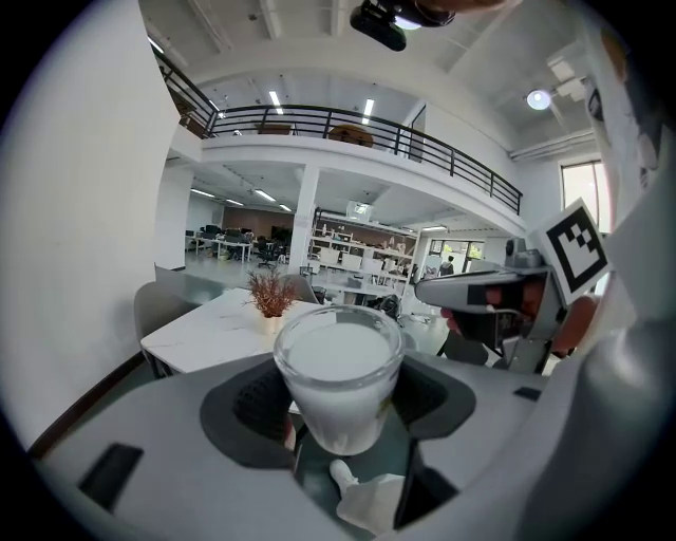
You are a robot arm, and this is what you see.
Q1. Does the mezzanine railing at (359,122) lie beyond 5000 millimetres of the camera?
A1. no

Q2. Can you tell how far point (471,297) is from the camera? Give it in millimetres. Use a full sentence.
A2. The distance between the lens and point (471,297) is 115 millimetres.

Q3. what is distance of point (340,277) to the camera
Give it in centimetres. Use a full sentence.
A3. Measured from the camera, point (340,277) is 312.0 centimetres away.

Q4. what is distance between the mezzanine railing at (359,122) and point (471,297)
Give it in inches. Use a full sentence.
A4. distance from the mezzanine railing at (359,122) to point (471,297) is roughly 150.4 inches

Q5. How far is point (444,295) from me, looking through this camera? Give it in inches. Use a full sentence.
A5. Point (444,295) is at a depth of 5.4 inches.

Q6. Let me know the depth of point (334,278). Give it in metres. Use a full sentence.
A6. Point (334,278) is at a depth of 3.106 metres.

